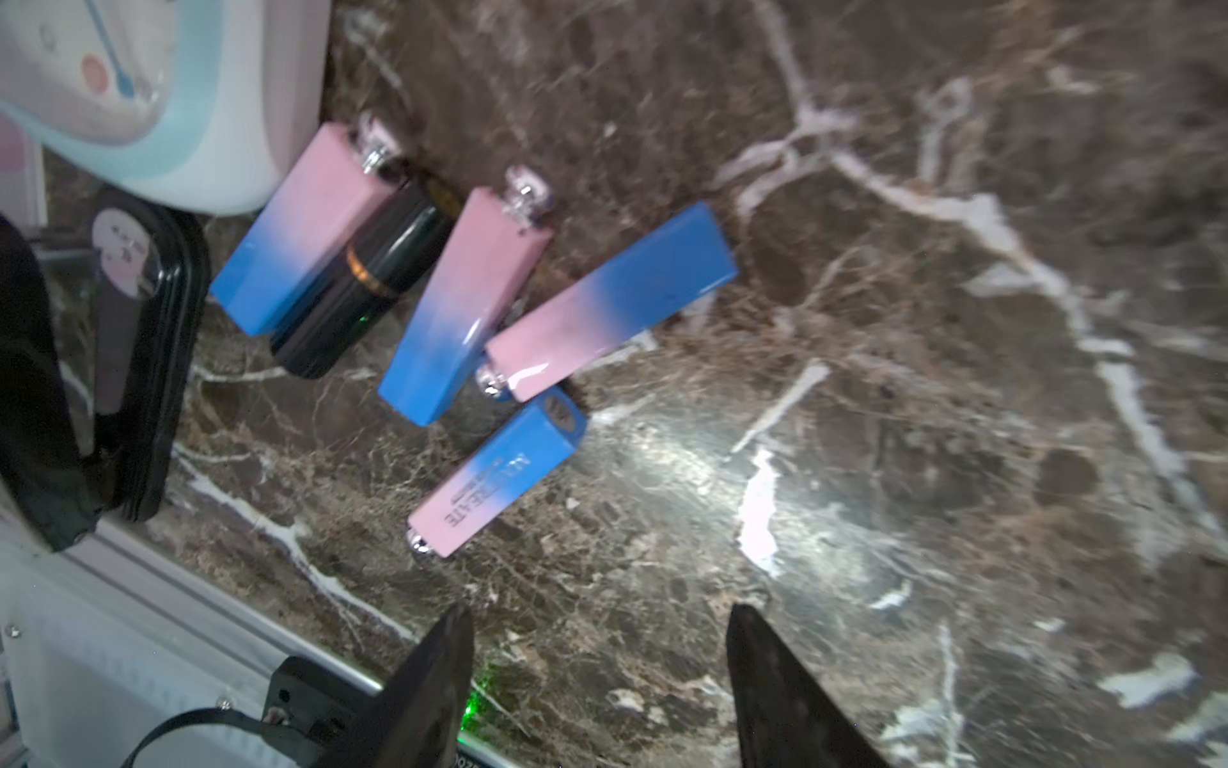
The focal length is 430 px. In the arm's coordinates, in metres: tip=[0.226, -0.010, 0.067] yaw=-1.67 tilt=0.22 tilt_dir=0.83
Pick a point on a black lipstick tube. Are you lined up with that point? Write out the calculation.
Black lipstick tube: at (368, 279)
Going straight down, the gripper lands at: (631, 478)
Gap right in the image ≈ -0.075 m
Gap up in the image ≈ 0.065 m
Image right, in the arm's axes = (cos(yaw), sin(yaw)) = (cos(-1.67), sin(-1.67)) = (-0.099, -0.995)
Image up, in the arm's axes = (-sin(yaw), cos(yaw)) = (0.995, -0.099)
Move = gap right × image right + gap up × image up = -0.075 × (-0.099, -0.995) + 0.065 × (0.995, -0.099) = (0.072, 0.068) m
New position = tip + move = (0.226, -0.010) + (0.072, 0.068) = (0.298, 0.058) m
Length of the move = √(0.072² + 0.068²) = 0.099 m
Lined up (within 0.02 m)? 0.099 ≥ 0.02, so no
